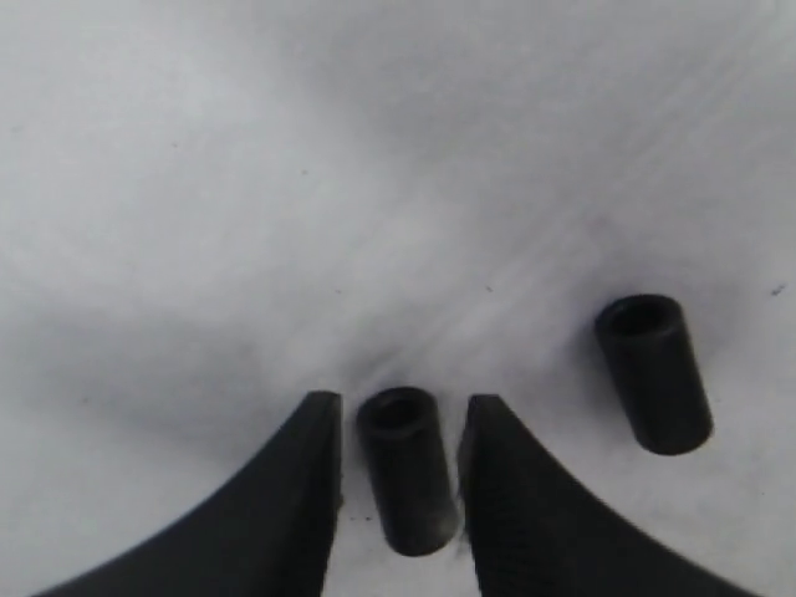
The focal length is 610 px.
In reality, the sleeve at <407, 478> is 1.7 cm wide.
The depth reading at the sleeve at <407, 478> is 13.4 cm.
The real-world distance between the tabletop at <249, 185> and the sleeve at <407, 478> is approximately 7.0 cm.
